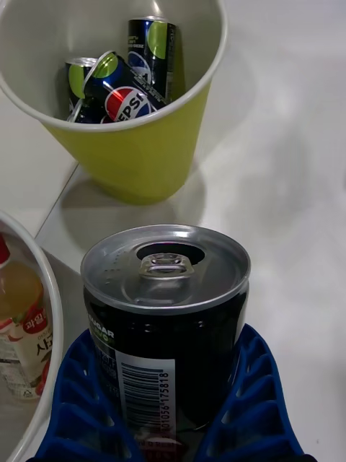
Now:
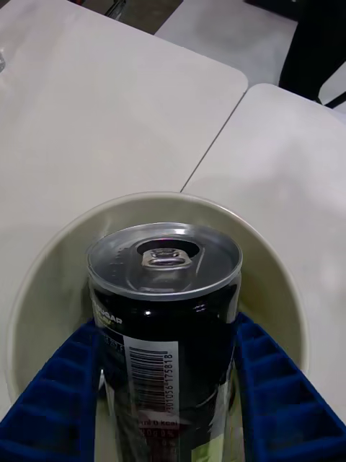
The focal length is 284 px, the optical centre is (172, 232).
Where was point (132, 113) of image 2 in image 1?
out of view
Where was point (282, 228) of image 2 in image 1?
[240, 69]
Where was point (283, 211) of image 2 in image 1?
[240, 55]
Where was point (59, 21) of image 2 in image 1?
out of view
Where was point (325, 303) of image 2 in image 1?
[282, 123]
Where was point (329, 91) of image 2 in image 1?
out of view
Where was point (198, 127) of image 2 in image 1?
out of view
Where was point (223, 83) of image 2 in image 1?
out of view
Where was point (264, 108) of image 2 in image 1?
out of view
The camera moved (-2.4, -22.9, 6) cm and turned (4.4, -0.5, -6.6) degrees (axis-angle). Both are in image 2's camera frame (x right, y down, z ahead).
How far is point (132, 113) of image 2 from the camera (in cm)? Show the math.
Same point in image 1: out of view, so can't triangulate
Depth by eye ≈ 54.5 cm
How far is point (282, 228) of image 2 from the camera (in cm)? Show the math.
Same point in image 1: (240, 69)
Lens distortion: small
Without the rotation = (240, 69) rotated by (-4.4, 0.5, 6.6) degrees = (256, 105)
Disparity in y = 105 - 228 = -123 px
Pixels from centre = 105 - 232 = -127 px
Depth = (focal length * move down - pixels from centre * move ahead) / disparity = (284 * (-22.9) - (-127) * 6) / (-123) = (-6503.6 - (-762)) / (-123) = -5741.6 / (-123) = 46.7 cm
